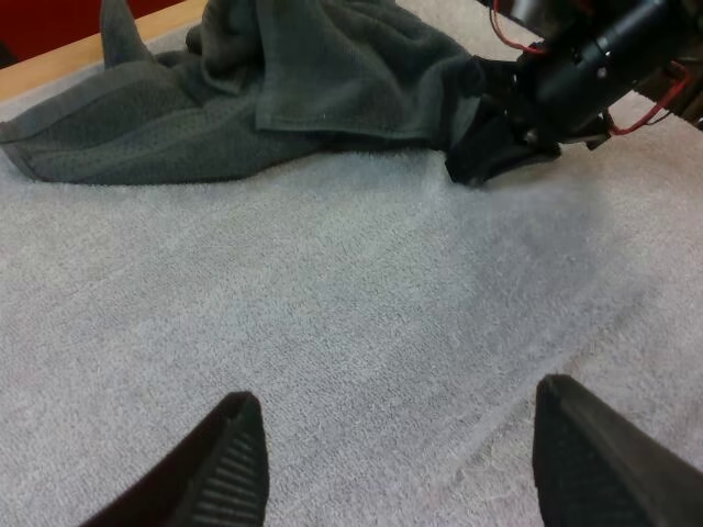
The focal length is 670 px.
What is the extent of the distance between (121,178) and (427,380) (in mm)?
252

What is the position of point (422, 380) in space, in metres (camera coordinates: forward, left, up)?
(0.388, -0.033, -0.061)

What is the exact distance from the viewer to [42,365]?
38.0 cm

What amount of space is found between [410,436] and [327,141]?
241mm

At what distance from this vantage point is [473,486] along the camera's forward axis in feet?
1.163

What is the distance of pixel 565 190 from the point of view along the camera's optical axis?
493mm

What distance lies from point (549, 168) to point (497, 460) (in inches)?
9.76

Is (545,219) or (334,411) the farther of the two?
(545,219)

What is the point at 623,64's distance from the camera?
410 mm

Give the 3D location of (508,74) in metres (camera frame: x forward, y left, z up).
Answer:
(0.456, -0.096, 0.137)

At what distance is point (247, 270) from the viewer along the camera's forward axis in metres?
0.434

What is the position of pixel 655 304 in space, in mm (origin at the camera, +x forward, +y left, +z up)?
(430, -184, -19)

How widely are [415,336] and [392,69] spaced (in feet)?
0.731

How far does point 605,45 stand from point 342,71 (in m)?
0.179

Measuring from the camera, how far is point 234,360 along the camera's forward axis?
0.394m

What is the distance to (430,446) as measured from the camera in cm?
36.4

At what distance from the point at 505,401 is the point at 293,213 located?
195 mm

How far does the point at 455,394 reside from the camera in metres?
0.381

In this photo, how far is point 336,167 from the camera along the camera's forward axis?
0.501 meters
